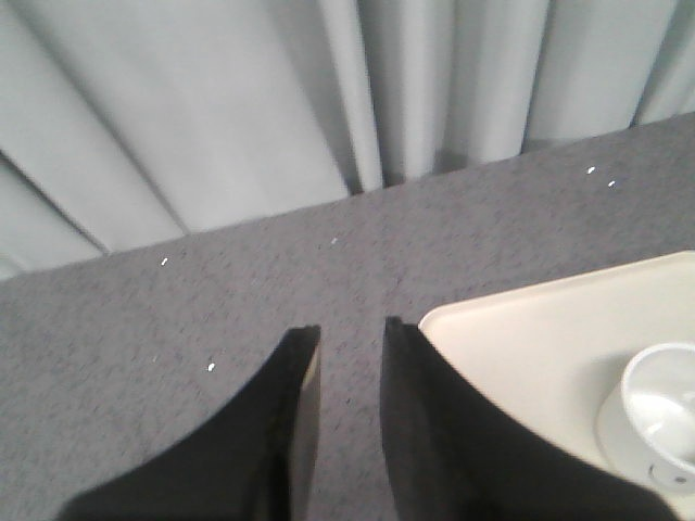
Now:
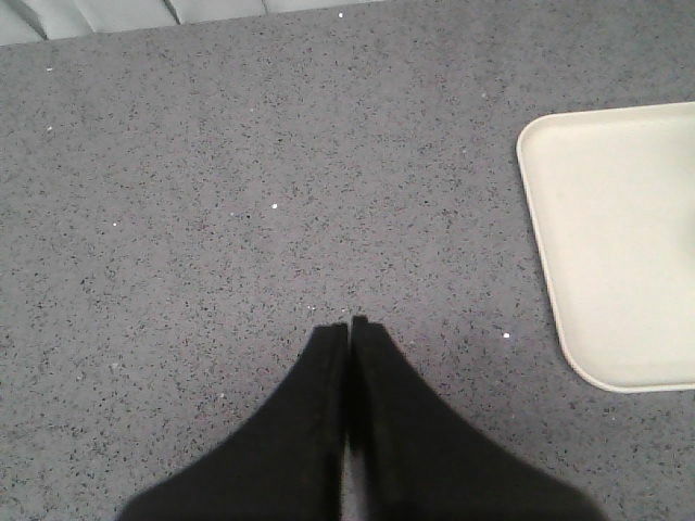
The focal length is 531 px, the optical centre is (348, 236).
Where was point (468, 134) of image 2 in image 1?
[375, 330]
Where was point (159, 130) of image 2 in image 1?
[95, 366]
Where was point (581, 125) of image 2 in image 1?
[466, 311]
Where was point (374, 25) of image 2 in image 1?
[283, 235]
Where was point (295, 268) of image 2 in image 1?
hidden
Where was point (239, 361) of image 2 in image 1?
out of view
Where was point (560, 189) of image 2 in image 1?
hidden
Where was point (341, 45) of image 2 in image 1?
[257, 257]
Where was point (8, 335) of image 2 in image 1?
out of view
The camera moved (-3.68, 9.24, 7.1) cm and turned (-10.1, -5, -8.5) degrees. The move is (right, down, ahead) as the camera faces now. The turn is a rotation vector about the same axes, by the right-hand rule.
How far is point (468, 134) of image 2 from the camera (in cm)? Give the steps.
Match in image 1: (375, 330)
Lens distortion: small
Corrected for the turn = (375, 330) rotated by (10.1, 5, 8.5) degrees = (414, 242)
Shift in y = 242 - 134 = 108 px
Pixels from centre = 242 - 236 = 6 px
Depth = (focal length * move down - pixels from centre * move ahead) / shift = (531 * 9.24 - 6 * 7.1) / 108 = (4906.44 - 42.6) / 108 = 4863.84 / 108 = 45.0 cm
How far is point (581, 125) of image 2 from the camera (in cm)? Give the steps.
Match in image 1: (466, 311)
Lens distortion: small
Corrected for the turn = (466, 311) rotated by (10.1, 5, 8.5) degrees = (508, 238)
Shift in y = 238 - 125 = 113 px
Pixels from centre = 238 - 236 = 2 px
Depth = (focal length * move down - pixels from centre * move ahead) / shift = (531 * 9.24 - 2 * 7.1) / 113 = (4906.44 - 14.2) / 113 = 4892.24 / 113 = 43.3 cm
